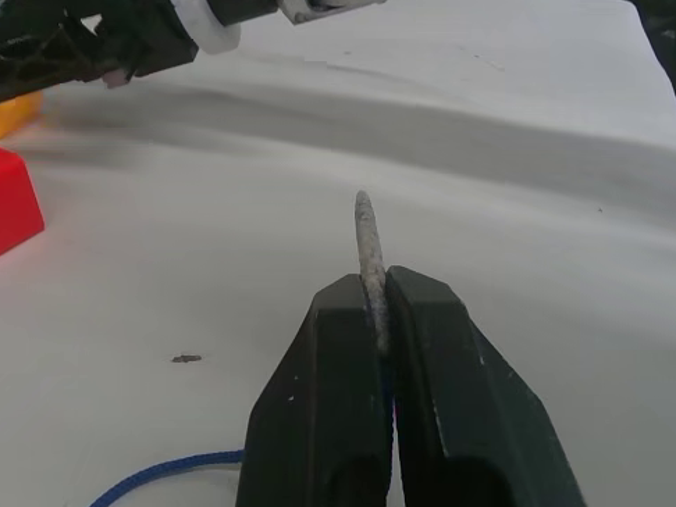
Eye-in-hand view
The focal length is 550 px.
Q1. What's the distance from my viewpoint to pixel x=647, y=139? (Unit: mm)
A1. 273 mm

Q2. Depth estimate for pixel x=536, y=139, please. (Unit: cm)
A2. 26.6 cm

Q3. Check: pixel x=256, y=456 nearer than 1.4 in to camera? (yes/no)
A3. no

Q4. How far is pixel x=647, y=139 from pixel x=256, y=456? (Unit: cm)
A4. 27.8 cm

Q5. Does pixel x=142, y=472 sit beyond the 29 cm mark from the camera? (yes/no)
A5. no

